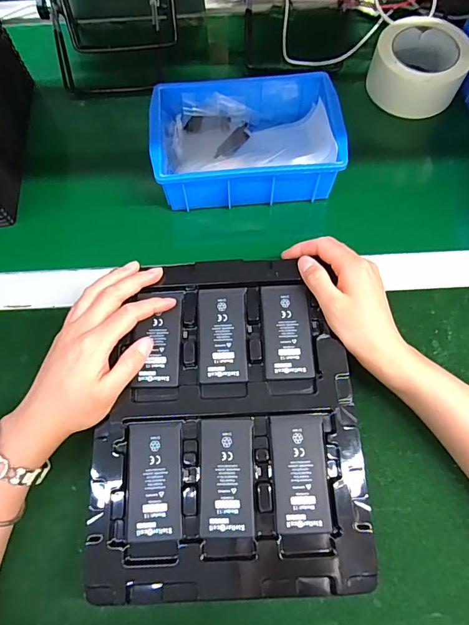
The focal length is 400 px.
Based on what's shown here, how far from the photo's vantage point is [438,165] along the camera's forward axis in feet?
1.622

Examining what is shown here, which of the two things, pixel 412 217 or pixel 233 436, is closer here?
pixel 233 436

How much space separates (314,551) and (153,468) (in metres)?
0.139

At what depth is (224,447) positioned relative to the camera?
1.095 ft

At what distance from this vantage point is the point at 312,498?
0.318 meters

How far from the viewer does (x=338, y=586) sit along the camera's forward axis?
0.296 metres

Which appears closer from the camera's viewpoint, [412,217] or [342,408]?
[342,408]

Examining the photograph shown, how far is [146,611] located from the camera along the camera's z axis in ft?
1.065

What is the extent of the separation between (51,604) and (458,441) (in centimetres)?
35.8

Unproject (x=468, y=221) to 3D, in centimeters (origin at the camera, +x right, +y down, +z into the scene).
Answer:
(28.2, -10.9, 48.6)

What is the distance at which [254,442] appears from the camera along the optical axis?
0.335 meters

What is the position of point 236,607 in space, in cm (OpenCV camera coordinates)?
(0.1, 23.8, 32.5)

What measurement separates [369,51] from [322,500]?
533 millimetres

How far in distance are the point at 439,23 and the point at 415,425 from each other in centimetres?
46.9

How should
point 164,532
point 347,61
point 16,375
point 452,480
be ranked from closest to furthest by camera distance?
1. point 164,532
2. point 452,480
3. point 16,375
4. point 347,61

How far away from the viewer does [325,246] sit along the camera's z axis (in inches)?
14.65

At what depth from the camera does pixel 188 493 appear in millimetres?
323

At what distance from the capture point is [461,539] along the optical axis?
0.339 metres

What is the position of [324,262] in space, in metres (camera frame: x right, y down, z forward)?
(0.084, -0.046, 0.375)

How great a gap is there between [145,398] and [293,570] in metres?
0.176

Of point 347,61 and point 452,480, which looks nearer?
point 452,480

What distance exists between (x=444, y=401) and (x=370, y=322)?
0.086 meters

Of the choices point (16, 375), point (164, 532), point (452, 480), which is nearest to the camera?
point (164, 532)
